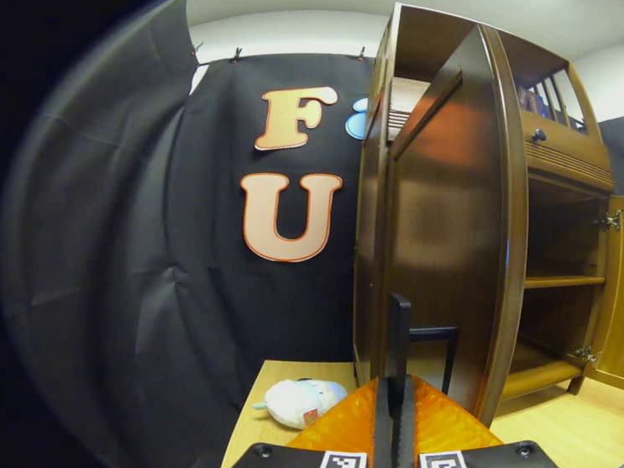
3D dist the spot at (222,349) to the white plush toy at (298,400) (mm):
533
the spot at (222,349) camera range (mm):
868
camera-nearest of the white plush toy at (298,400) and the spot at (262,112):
white plush toy at (298,400)
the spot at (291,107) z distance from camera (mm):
887
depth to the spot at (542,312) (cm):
52.9
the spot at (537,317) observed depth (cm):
55.0
